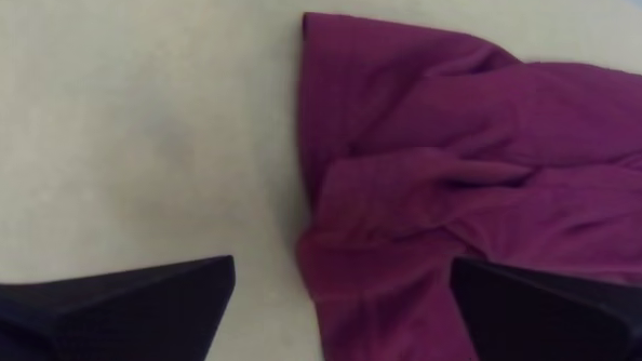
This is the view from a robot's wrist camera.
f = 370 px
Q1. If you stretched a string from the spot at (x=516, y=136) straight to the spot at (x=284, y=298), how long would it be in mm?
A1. about 153 mm

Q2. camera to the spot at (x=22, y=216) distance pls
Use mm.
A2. about 123 mm

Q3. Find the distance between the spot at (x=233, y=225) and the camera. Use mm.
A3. about 150 mm

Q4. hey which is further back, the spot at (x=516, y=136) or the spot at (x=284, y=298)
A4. the spot at (x=516, y=136)

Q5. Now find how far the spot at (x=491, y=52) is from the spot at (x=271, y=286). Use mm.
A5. about 175 mm

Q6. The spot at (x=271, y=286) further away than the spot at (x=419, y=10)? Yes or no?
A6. no

